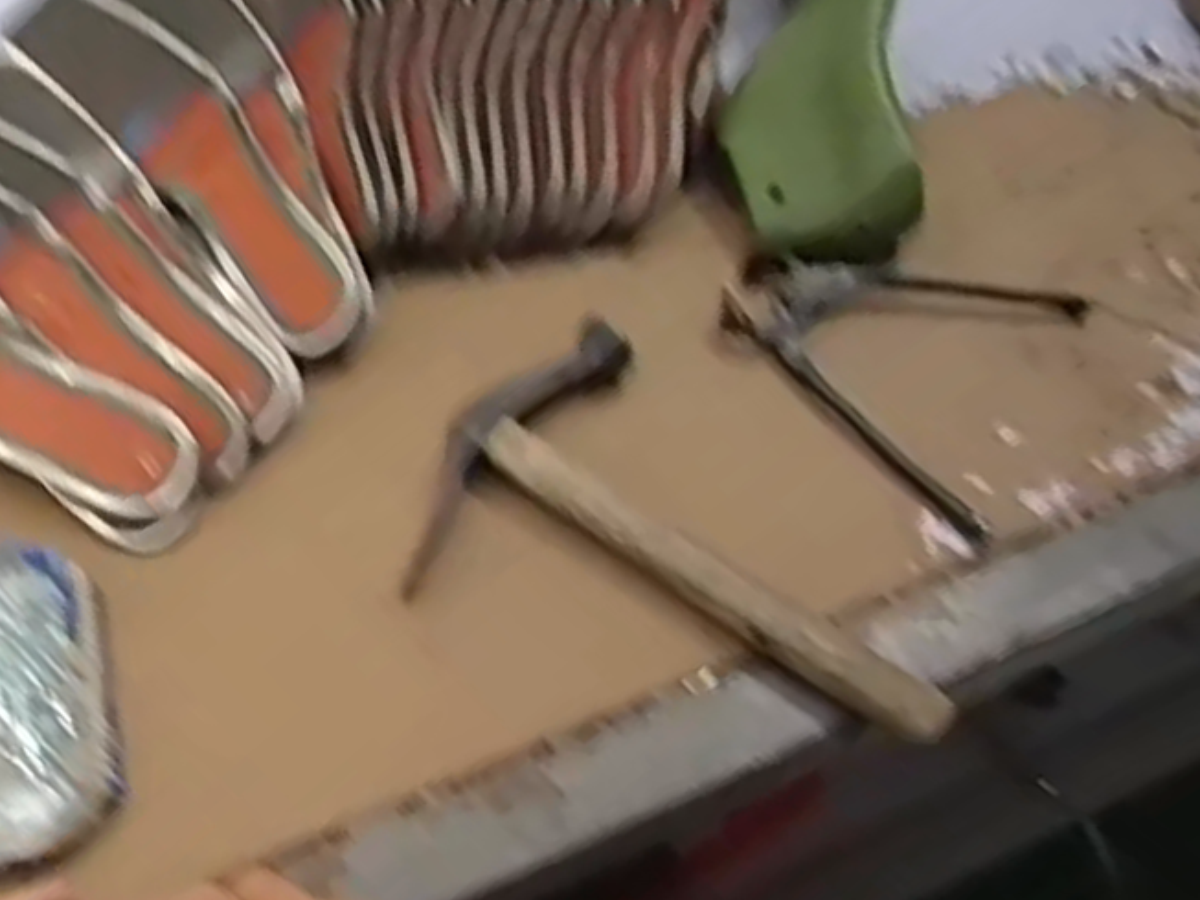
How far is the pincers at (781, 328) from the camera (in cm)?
59.8
